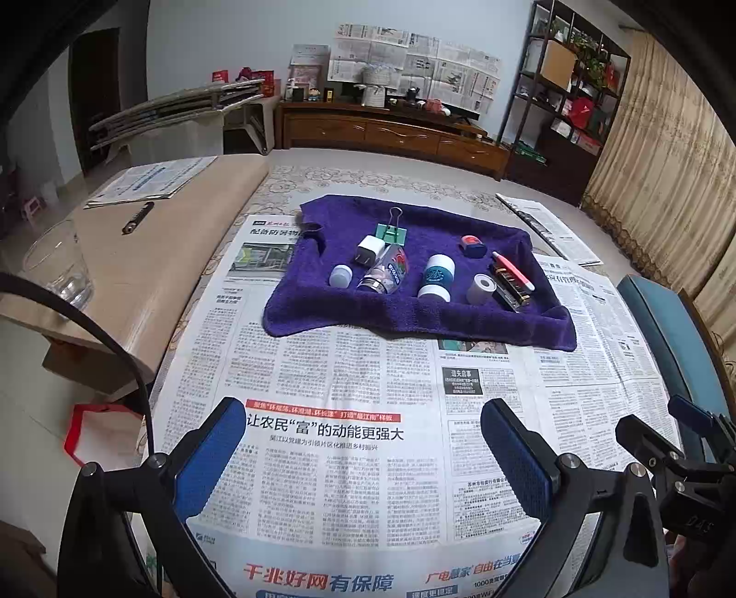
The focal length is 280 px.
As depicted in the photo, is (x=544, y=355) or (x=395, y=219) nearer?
(x=544, y=355)

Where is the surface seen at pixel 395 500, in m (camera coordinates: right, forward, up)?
(0.025, 0.187, -0.139)

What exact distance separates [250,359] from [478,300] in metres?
0.259

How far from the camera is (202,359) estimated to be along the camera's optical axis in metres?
0.241

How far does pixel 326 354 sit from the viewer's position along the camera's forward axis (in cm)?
26.4

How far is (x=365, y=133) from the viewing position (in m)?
1.741

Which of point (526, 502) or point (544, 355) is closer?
point (526, 502)

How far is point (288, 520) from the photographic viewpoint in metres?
0.167

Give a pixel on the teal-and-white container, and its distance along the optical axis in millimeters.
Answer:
(437, 276), 298 millimeters

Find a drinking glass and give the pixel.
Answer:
[58,262]

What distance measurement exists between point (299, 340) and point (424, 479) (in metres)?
0.173

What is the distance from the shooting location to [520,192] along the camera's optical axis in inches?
75.10

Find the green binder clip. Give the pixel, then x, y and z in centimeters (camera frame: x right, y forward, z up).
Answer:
(391, 232), at (3.9, 37.7, 12.1)

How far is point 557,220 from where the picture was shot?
60.1cm

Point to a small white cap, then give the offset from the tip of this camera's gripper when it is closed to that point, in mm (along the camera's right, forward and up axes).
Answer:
(341,276), offset (-24, 169, 81)

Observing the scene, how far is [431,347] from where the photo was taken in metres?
0.284

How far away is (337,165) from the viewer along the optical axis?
163.0 cm

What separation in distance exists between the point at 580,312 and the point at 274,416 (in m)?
0.463

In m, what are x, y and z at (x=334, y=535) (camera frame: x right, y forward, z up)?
(-0.022, 0.164, -0.158)

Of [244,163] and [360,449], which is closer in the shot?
[360,449]

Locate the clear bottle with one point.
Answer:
[385,274]

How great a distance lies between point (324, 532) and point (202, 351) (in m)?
0.198

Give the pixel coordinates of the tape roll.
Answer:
(481, 289)
